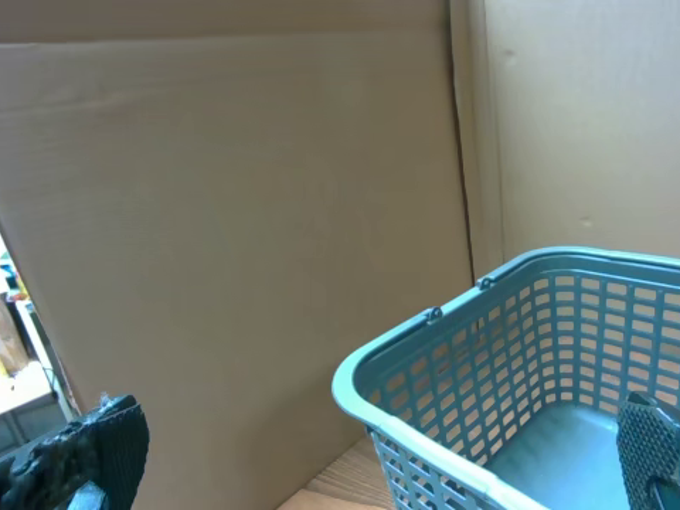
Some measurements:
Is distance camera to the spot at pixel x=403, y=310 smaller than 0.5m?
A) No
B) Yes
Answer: A
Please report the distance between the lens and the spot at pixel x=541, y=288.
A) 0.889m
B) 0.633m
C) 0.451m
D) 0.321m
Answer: B
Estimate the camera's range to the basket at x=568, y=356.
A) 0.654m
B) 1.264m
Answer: A
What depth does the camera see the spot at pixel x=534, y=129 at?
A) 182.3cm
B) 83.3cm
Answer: B
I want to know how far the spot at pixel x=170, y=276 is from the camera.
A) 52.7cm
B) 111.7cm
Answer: A
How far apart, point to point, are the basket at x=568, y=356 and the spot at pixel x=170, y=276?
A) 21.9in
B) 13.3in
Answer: A
